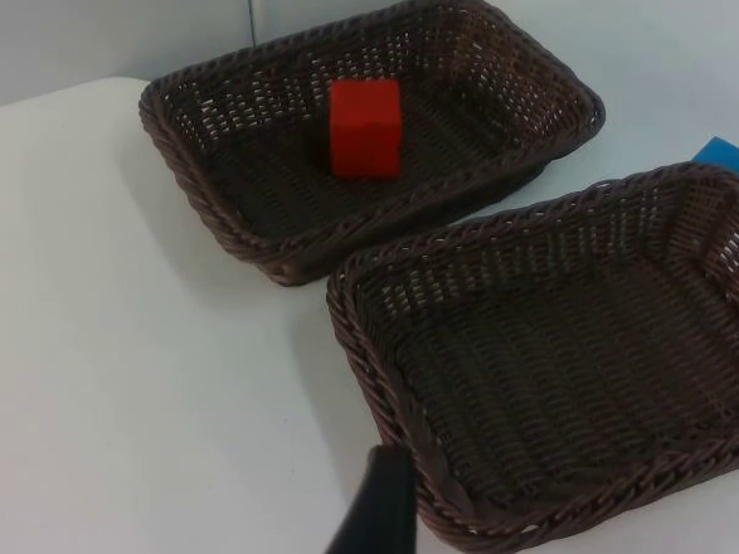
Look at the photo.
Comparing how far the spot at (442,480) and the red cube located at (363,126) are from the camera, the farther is the red cube located at (363,126).
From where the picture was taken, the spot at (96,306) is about 509 millimeters away.
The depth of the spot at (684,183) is 516 millimeters.
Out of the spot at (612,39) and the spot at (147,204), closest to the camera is the spot at (147,204).
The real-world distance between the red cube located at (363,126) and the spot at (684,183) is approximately 216 millimeters.
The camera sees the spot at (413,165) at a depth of 578 millimeters.
